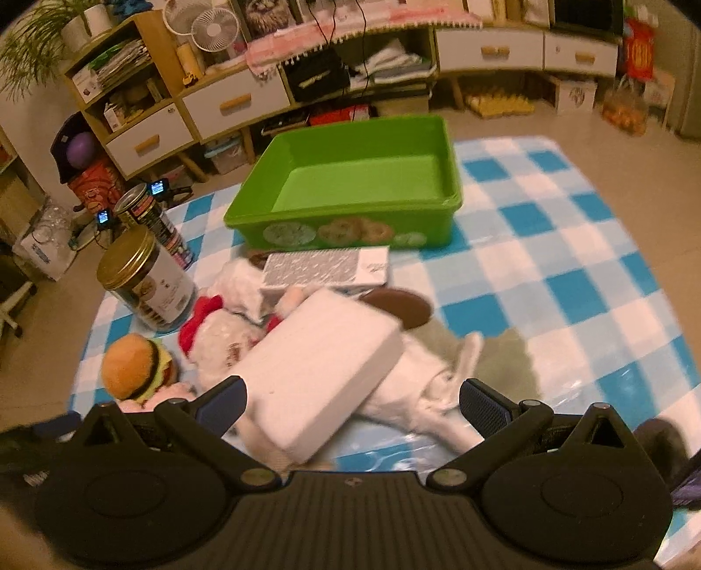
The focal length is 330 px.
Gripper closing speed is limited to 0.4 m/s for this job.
[request] What's the range from the camera to pixel [201, 158]?
[reply] 44.5 inches
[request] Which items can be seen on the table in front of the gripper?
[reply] Green bin, toy burger, jar, can, white block, boxed item, soft toys
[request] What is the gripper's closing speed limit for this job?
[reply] 0.4 m/s
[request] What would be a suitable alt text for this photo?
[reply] A robot gripper faces a cluttered table with a bin, soft toys, a toy burger and containers.
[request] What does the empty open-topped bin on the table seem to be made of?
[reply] Plastic
